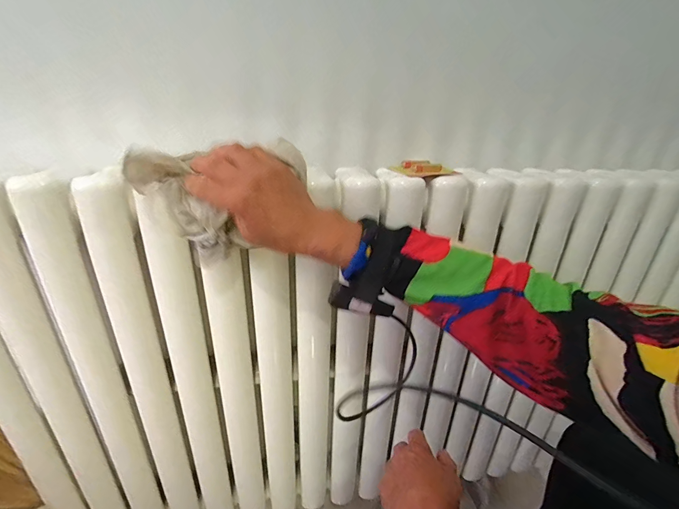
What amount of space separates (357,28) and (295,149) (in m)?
0.28

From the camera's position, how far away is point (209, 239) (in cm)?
34.7

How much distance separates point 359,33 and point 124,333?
0.56 metres

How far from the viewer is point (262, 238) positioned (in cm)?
32.8

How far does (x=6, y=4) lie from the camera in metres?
0.35

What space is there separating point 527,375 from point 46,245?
53.2 centimetres

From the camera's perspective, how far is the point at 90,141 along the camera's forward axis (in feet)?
1.35

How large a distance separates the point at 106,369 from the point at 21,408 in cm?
12.6

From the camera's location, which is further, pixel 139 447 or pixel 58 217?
pixel 139 447

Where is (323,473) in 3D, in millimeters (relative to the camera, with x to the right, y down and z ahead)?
(-30, 422, 616)

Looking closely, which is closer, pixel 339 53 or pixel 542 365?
pixel 542 365

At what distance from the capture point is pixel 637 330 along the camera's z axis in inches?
8.89

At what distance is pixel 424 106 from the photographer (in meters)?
0.50

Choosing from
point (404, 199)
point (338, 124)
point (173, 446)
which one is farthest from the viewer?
point (173, 446)

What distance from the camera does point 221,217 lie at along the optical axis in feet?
1.08

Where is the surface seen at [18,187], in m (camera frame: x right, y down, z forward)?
(-0.337, -0.071, 0.335)

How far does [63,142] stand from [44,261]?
0.15m

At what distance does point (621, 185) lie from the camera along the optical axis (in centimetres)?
47.7

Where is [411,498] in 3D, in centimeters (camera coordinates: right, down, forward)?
(7.2, 24.4, 32.0)

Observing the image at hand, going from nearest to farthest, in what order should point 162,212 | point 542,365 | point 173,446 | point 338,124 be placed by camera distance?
point 542,365, point 162,212, point 338,124, point 173,446

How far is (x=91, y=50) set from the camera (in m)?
0.39

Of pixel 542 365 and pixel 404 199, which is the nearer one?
pixel 542 365

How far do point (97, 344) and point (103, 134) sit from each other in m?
0.28
